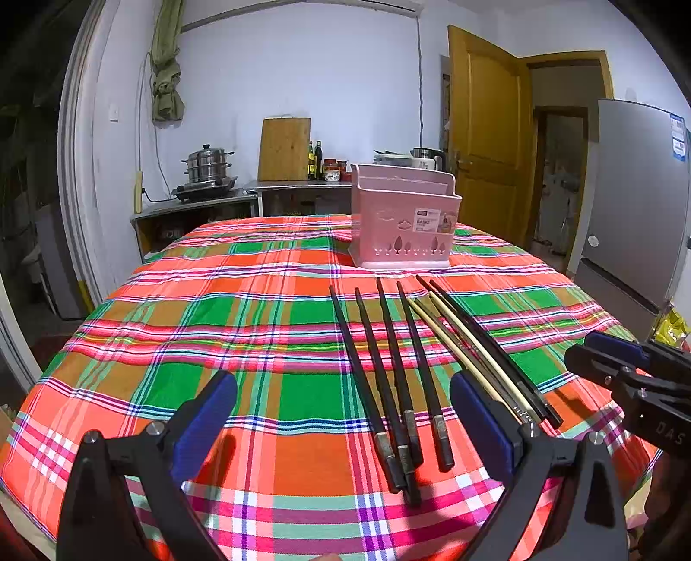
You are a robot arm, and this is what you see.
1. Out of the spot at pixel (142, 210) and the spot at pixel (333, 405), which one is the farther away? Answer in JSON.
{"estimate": "spot at pixel (142, 210)"}
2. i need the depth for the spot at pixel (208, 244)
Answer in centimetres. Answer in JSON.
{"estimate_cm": 44.3}
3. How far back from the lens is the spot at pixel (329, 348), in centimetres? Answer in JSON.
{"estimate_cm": 21.9}
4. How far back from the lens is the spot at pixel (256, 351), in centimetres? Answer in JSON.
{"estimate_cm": 20.9}
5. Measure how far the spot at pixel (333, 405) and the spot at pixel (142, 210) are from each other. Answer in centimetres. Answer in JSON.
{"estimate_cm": 157.9}
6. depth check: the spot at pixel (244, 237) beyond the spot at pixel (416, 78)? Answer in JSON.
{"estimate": false}
